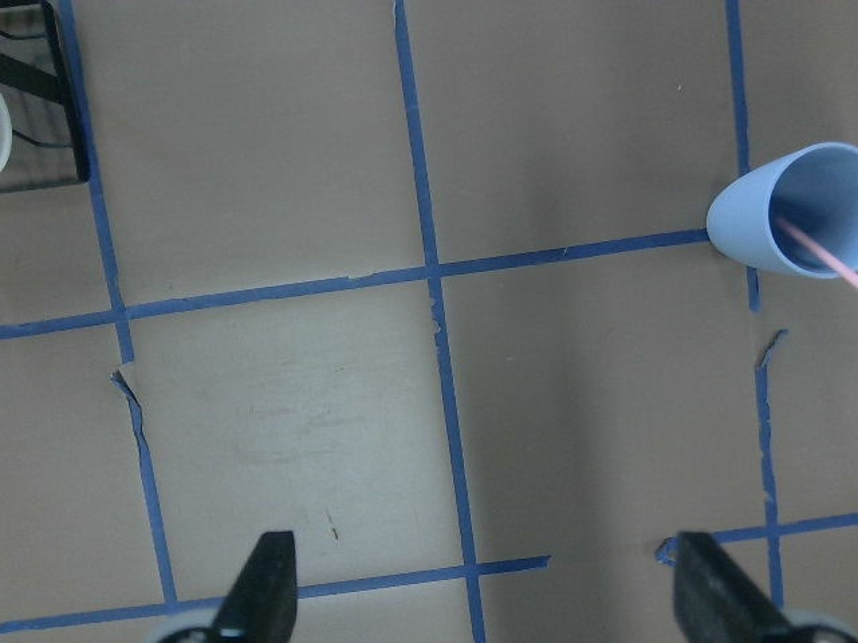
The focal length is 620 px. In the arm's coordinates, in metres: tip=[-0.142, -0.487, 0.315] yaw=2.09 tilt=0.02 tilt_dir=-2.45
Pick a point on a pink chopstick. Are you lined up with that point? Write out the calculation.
Pink chopstick: at (821, 253)
Spot straight below the gripper: (450, 361)
Offset right in the picture ≈ 0.240 m
Offset up in the picture ≈ 0.078 m
Picture right, in the arm's axes = (cos(yaw), sin(yaw)) = (cos(2.09), sin(2.09)) = (-0.496, 0.868)
Picture up, in the arm's axes = (-sin(yaw), cos(yaw)) = (-0.868, -0.496)
Move = offset right × picture right + offset up × picture up = 0.240 × (-0.496, 0.868) + 0.078 × (-0.868, -0.496) = (-0.187, 0.170) m
New position = tip + move = (-0.142, -0.487) + (-0.187, 0.170) = (-0.329, -0.317) m
Length of the move = √((-0.187)² + 0.170²) = 0.253 m
Lined up (within 0.02 m)? 0.253 ≥ 0.02, so no
